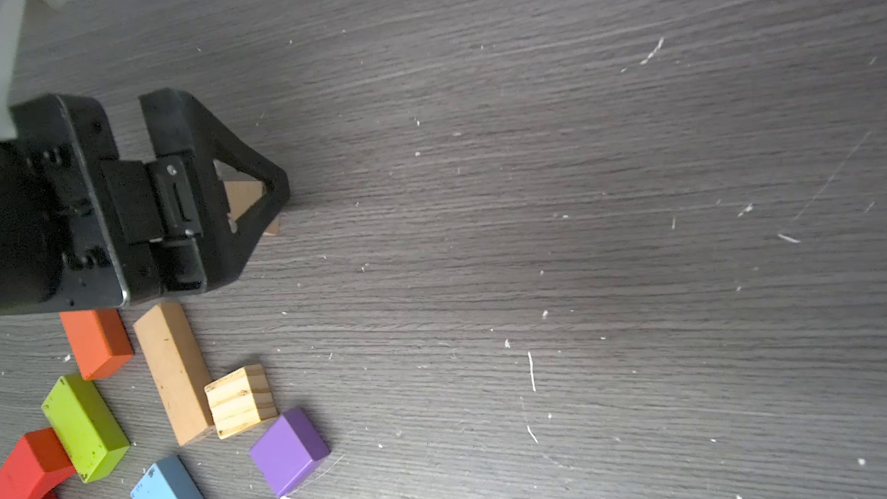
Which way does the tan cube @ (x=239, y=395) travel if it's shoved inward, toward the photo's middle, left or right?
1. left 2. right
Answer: 2
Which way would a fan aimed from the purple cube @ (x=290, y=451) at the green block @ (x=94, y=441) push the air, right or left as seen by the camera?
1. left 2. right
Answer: 1
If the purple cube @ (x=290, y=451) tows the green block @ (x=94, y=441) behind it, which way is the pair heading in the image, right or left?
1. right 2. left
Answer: 1
